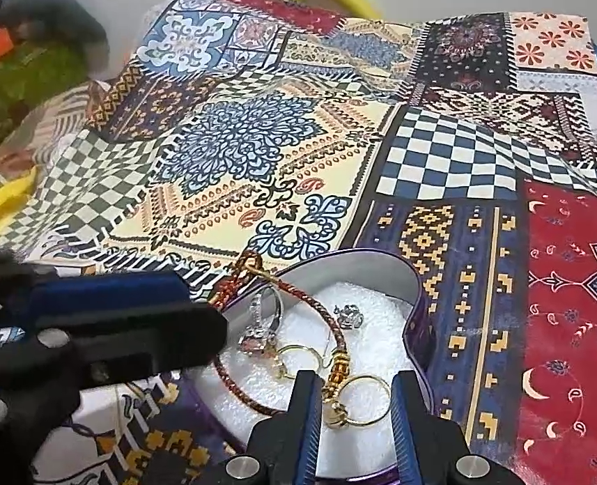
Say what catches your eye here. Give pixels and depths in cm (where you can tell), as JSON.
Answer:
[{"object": "round purple box", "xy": [355, 265], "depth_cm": 18.0}, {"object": "red braided bracelet", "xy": [308, 299]}, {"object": "small stud", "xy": [350, 316], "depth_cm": 16.9}, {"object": "patchwork bedspread", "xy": [251, 153], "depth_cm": 30.0}, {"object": "silver ring", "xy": [259, 331]}, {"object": "gold hoop earring", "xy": [302, 355]}]

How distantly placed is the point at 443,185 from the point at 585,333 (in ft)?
0.42

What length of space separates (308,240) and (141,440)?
13.6 cm

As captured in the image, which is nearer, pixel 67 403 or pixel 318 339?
pixel 67 403

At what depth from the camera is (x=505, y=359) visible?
15.5 cm

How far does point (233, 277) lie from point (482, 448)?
4.70 inches

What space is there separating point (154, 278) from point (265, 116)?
9.08 inches

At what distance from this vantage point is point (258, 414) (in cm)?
14.2

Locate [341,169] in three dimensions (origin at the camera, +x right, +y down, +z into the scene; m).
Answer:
(0.027, -0.046, 0.270)

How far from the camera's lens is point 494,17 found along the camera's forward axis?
571 mm

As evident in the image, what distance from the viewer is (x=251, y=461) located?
0.254ft

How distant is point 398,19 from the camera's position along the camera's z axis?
1.22m

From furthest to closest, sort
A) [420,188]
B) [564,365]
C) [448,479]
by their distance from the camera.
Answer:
[420,188]
[564,365]
[448,479]

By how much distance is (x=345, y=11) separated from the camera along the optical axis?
122.2cm

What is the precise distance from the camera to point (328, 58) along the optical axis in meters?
0.51

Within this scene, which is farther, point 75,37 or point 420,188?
point 75,37

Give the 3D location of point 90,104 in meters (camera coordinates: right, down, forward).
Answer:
(-0.517, -0.346, 0.939)

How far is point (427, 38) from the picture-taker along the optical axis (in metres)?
0.63
